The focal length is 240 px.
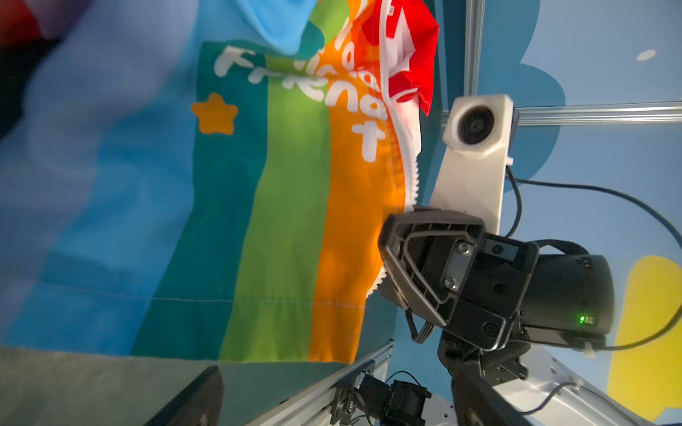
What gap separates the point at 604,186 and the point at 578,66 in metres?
0.281

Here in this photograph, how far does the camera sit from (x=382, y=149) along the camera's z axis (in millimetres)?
134

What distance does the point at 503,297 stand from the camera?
137mm

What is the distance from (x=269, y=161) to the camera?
0.124 metres

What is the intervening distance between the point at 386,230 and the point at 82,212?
0.124 m

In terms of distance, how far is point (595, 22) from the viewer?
0.512 metres

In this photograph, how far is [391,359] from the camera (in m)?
0.728

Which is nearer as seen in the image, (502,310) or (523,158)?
(502,310)

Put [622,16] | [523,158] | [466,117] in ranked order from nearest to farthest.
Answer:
[466,117] < [622,16] < [523,158]

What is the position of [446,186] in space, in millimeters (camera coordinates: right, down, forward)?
(75, -16, 175)

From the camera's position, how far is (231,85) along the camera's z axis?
12.6cm

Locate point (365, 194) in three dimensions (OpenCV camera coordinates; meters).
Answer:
(0.013, -0.008, 0.129)

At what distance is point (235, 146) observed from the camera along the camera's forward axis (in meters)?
0.122

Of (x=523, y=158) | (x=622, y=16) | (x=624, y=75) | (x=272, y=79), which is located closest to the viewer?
(x=272, y=79)

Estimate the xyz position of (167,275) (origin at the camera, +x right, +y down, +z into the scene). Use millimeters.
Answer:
(-80, 27, 109)

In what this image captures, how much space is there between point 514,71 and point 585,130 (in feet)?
0.835

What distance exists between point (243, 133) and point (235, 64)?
32mm

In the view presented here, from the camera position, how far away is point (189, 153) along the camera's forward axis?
0.117 meters

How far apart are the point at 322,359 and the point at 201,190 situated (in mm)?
97

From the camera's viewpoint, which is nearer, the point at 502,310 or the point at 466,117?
the point at 502,310

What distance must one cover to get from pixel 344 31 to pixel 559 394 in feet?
1.250

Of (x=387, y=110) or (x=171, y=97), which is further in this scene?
(x=387, y=110)

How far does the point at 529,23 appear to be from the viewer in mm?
546
